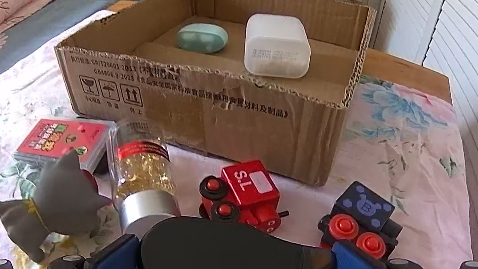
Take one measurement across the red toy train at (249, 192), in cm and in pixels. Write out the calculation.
Actual span: about 5.2 cm
Endpoints: (201, 181), (278, 200)
Span in the image = sqrt((278 - 201)^2 + (200 - 181)^2) = 79 px
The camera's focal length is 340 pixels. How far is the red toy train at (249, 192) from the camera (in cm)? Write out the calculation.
Distance from the camera = focal length * actual span / span in the image = 340 * 5.2 / 79 = 22.4 cm
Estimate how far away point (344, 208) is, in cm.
21.4
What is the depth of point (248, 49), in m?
0.313
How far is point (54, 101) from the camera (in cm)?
33.1
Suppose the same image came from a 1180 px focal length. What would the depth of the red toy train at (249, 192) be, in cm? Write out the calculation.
Distance from the camera = focal length * actual span / span in the image = 1180 * 5.2 / 79 = 77.7 cm
